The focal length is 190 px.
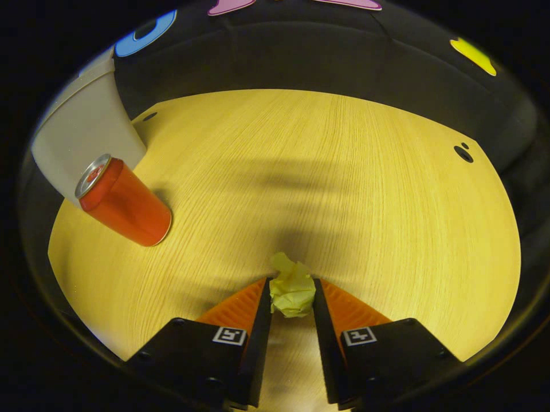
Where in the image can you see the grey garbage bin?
[80, 140]

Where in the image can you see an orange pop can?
(125, 202)

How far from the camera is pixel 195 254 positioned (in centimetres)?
16.4

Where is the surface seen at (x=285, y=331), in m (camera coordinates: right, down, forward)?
(0.007, 0.116, 0.118)

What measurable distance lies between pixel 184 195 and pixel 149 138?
0.257 metres

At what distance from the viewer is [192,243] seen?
0.171 metres

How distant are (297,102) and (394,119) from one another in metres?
0.203

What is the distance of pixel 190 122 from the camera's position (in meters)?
0.316

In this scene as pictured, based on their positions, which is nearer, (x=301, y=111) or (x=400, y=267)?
(x=400, y=267)

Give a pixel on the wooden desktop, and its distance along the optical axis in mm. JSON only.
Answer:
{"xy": [364, 194], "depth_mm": 185}

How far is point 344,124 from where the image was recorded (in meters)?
0.259

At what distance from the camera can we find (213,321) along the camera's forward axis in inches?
3.14

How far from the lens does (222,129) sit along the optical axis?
28.0 cm

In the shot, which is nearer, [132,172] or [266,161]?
[132,172]

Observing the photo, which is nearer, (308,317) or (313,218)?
(308,317)

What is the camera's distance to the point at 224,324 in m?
0.077

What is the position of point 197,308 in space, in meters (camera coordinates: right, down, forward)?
(-0.073, 0.105, 0.133)

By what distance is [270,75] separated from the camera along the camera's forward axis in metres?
0.344

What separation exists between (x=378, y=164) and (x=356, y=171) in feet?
0.127

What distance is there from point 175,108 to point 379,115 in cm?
51.5

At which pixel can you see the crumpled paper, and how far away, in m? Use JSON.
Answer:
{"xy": [292, 293], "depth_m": 0.115}
